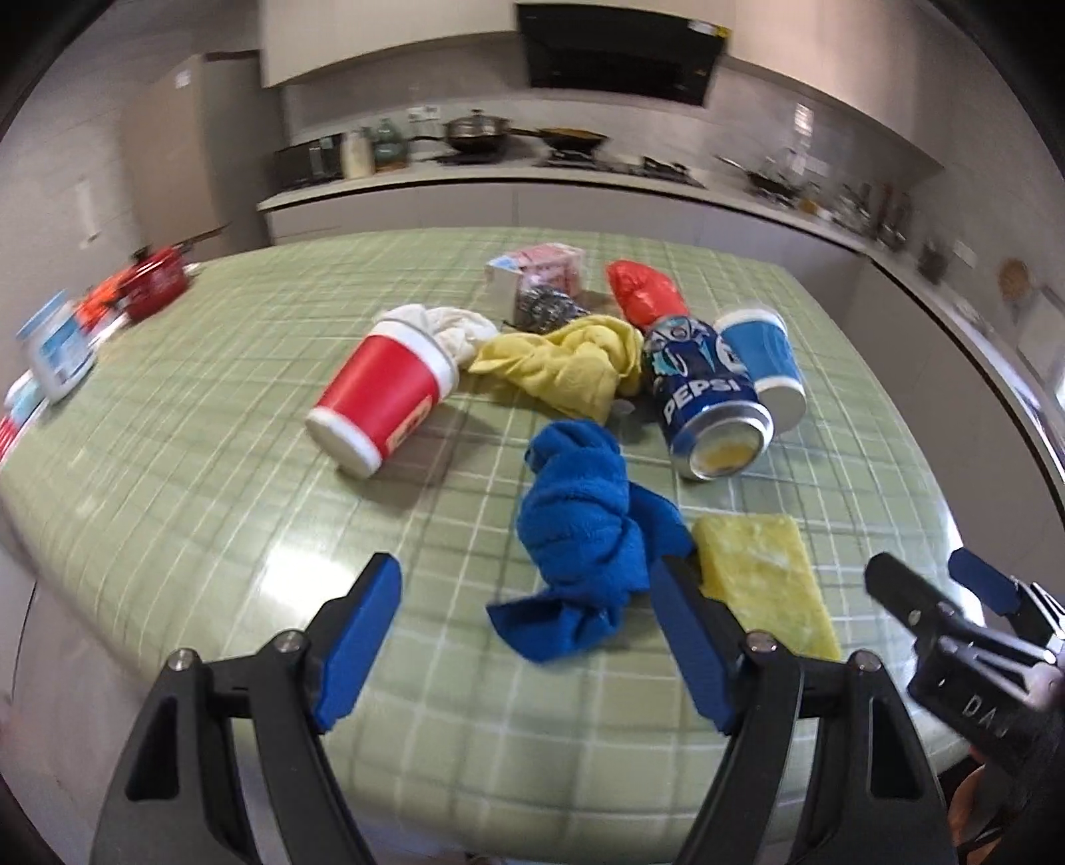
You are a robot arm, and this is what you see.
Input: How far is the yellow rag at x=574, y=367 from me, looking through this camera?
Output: I'd estimate 238 mm.
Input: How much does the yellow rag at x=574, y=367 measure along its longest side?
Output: Approximately 89 mm.
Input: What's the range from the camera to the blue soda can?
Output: Its depth is about 188 mm.
